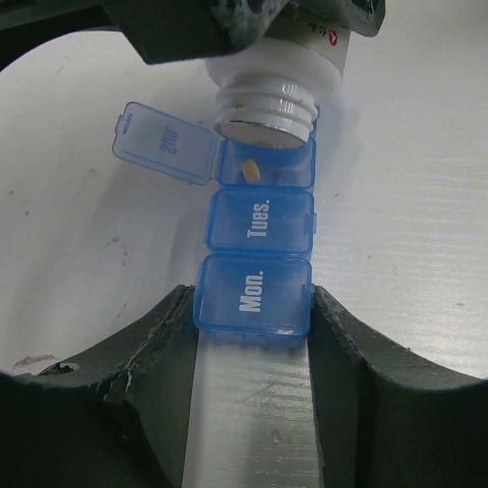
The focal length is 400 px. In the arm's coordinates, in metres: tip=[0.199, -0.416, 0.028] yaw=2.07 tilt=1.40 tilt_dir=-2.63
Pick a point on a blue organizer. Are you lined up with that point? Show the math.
Blue organizer: pixel (254, 292)
Spot straight below the gripper: (253, 296)
Gap right in the picture ≈ 0.002 m
Gap up in the picture ≈ -0.005 m
Picture right, in the arm's axes = (cos(yaw), sin(yaw)) = (cos(2.07), sin(2.07)) = (-0.479, 0.878)
Picture up, in the arm's axes = (-sin(yaw), cos(yaw)) = (-0.878, -0.479)
Move = gap right · picture right + gap up · picture up = 0.002 · (-0.479, 0.878) + (-0.005) · (-0.878, -0.479) = (0.003, 0.004) m
Target = tip + move = (0.199, -0.416) + (0.003, 0.004) = (0.202, -0.412) m
Distance to move = √(0.003² + 0.004²) = 0.005 m
Lined up (within 0.02 m)? 0.005 < 0.02, so yes
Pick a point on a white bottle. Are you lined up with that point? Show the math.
White bottle: pixel (275, 81)
Spot straight below the gripper: (253, 296)
Gap right in the picture ≈ 0.011 m
Gap up in the picture ≈ 0.052 m
Picture right, in the arm's axes = (cos(yaw), sin(yaw)) = (cos(2.07), sin(2.07)) = (-0.479, 0.878)
Picture up, in the arm's axes = (-sin(yaw), cos(yaw)) = (-0.878, -0.479)
Move = gap right · picture right + gap up · picture up = 0.011 · (-0.479, 0.878) + 0.052 · (-0.878, -0.479) = (-0.051, -0.015) m
Target = tip + move = (0.199, -0.416) + (-0.051, -0.015) = (0.148, -0.431) m
Distance to move = √((-0.051)² + (-0.015)²) = 0.053 m
Lined up (within 0.02 m)? 0.053 ≥ 0.02, so no
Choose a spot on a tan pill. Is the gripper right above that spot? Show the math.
Tan pill: pixel (249, 168)
Spot straight below the gripper: (253, 296)
Gap right in the picture ≈ 0.001 m
Gap up in the picture ≈ 0.045 m
Picture right, in the arm's axes = (cos(yaw), sin(yaw)) = (cos(2.07), sin(2.07)) = (-0.479, 0.878)
Picture up, in the arm's axes = (-sin(yaw), cos(yaw)) = (-0.878, -0.479)
Move = gap right · picture right + gap up · picture up = 0.001 · (-0.479, 0.878) + 0.045 · (-0.878, -0.479) = (-0.040, -0.021) m
Target = tip + move = (0.199, -0.416) + (-0.040, -0.021) = (0.159, -0.437) m
Distance to move = √((-0.040)² + (-0.021)²) = 0.045 m
Lined up (within 0.02 m)? 0.045 ≥ 0.02, so no
